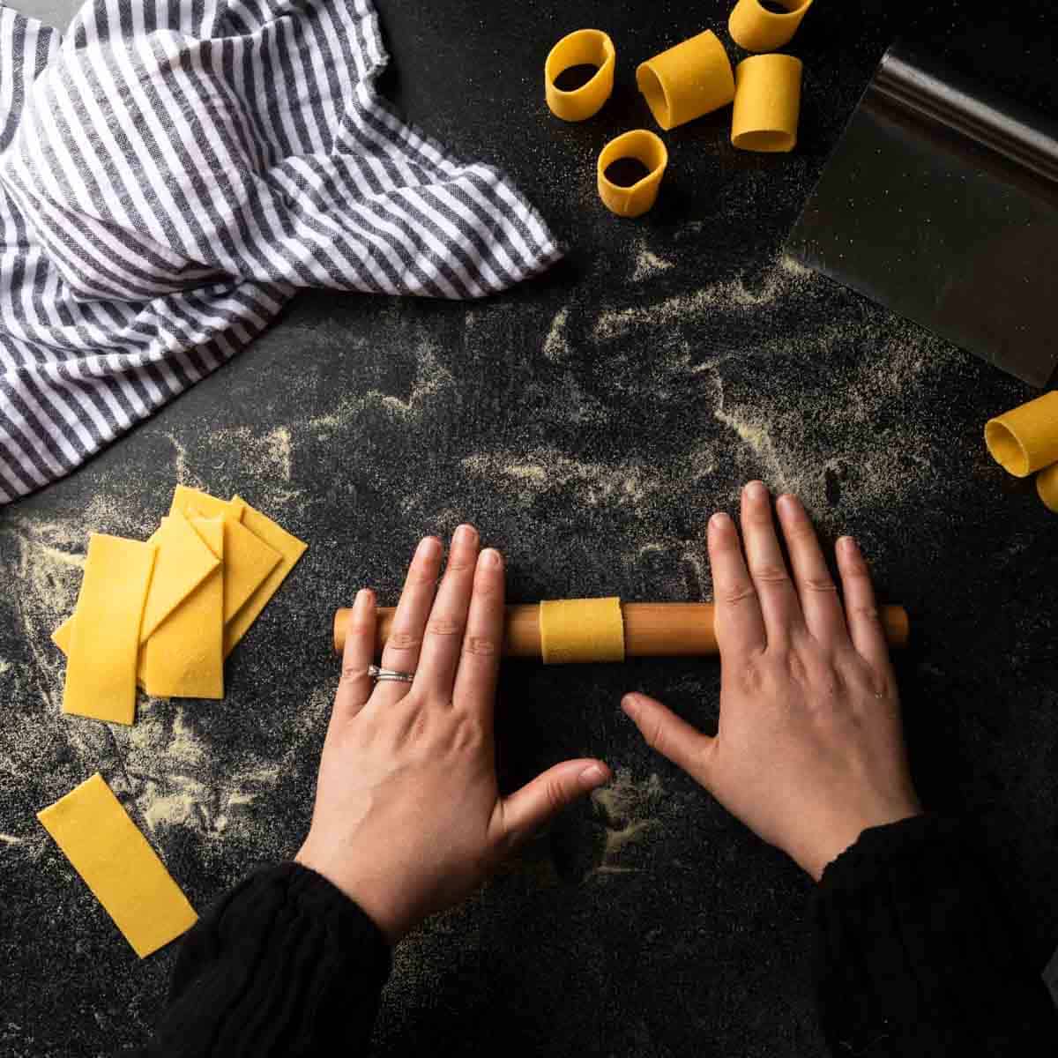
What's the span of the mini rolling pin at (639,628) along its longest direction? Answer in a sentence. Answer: It's about 26.0 cm long.
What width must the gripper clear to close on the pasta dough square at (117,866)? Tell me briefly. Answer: Maybe 3.4 cm.
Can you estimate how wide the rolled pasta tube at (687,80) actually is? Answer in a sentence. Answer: That'd be about 3.5 cm.
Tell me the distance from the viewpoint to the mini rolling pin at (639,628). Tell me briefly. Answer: Close to 65.5 cm.
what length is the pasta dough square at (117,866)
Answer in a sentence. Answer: It's 8.5 cm long.
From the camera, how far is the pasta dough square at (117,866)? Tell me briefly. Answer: About 67.9 cm from the camera.
